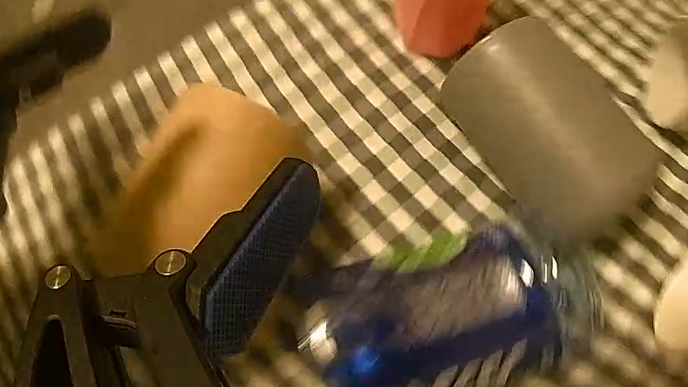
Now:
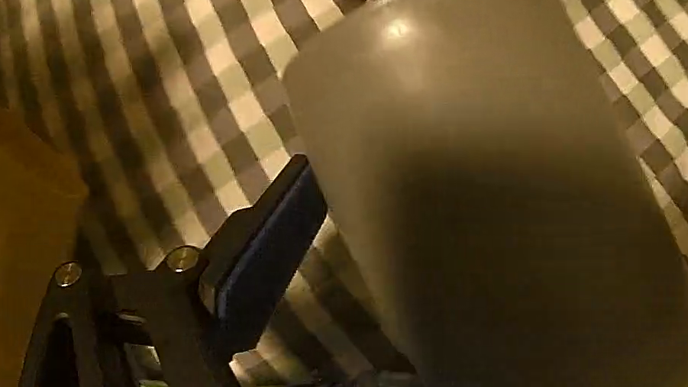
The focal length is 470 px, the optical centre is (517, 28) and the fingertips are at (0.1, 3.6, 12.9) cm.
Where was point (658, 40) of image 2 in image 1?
[606, 63]
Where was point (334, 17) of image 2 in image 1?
[434, 72]
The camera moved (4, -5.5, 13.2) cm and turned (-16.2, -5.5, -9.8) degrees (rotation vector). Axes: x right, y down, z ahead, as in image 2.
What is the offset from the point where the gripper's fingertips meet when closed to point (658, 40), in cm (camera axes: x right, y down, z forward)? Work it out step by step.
In image 1: (606, 63)
Lens distortion: small
Without the rotation = (606, 63) rotated by (16.2, 5.5, 9.8) degrees = (660, -52)
Parallax in y = -52 - 40 = -92 px
Pixels from centre = -52 - 28 = -80 px
Depth = (focal length × move down - pixels from centre × move ahead) / parallax = (470 × (-5.5) - (-80) × 13.2) / (-92) = (-2585 - (-1056)) / (-92) = -1529 / (-92) = 16.6 cm
Right of the camera ≈ 5.1 cm
Down from the camera ≈ 0.4 cm
From the fingertips = (right, down, depth) - fingertips = (5.1, 0.4, 16.6) - (0.1, 3.6, 12.9) = (5.0, -3.2, 3.7) cm
Between the fingers? no
